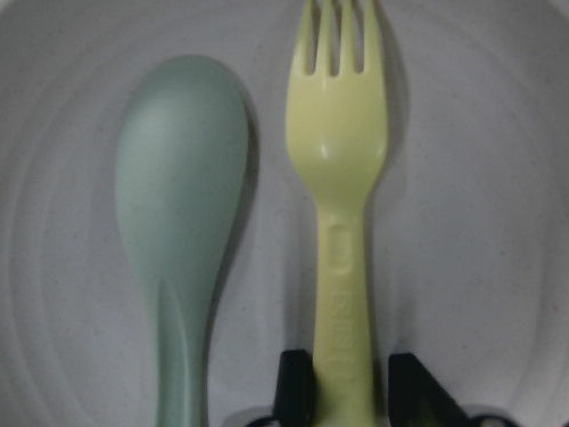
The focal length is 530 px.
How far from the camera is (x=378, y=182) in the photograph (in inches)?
5.74

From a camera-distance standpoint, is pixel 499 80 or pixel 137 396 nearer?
pixel 499 80

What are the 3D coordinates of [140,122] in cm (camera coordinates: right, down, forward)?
(-3.9, -2.5, 14.4)

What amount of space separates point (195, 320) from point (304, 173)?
0.171 ft

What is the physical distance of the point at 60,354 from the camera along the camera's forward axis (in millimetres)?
164

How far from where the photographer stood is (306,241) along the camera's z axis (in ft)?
0.491

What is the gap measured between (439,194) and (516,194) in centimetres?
2.0

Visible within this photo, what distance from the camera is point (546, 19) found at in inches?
4.74

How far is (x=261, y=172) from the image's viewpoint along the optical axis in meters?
0.149

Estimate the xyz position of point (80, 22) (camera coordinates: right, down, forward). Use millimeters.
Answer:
(-53, -50, 139)

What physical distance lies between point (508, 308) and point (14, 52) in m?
0.148

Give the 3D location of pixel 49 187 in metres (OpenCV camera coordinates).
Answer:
(-0.068, -0.008, 0.157)

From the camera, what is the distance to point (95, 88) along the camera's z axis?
14.9 cm

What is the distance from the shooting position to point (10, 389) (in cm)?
16.2

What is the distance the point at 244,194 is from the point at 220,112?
0.95 inches

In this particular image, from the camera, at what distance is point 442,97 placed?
0.138m

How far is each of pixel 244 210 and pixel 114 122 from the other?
1.76 inches

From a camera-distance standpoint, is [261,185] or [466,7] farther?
[261,185]

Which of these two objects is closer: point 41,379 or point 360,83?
point 360,83

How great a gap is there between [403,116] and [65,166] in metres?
0.097

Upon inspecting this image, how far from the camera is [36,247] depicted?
0.160 m
